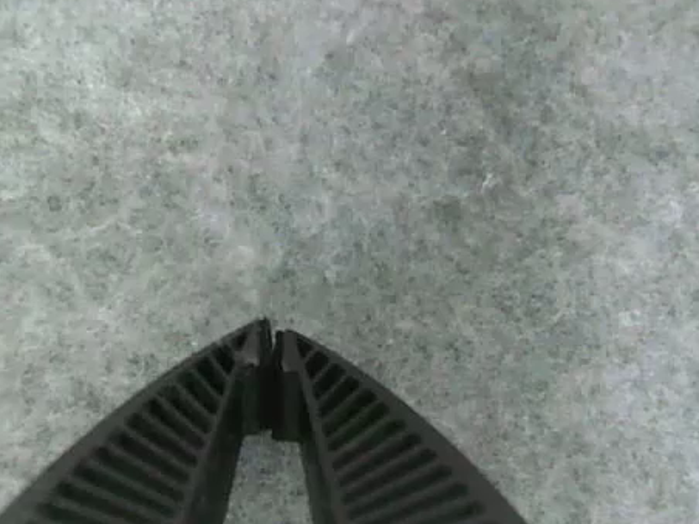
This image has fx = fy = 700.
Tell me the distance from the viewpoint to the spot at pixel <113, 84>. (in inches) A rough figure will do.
5
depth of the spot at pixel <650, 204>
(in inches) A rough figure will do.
6
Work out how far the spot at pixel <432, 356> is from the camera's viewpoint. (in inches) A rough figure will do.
5
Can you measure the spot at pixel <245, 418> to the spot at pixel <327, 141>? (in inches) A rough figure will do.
2
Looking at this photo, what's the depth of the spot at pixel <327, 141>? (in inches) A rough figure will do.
5
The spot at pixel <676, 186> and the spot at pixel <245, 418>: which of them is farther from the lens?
spot at pixel <676, 186>
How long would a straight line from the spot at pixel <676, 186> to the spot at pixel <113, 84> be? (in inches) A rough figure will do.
4
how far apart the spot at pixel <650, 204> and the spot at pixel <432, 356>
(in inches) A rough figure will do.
2
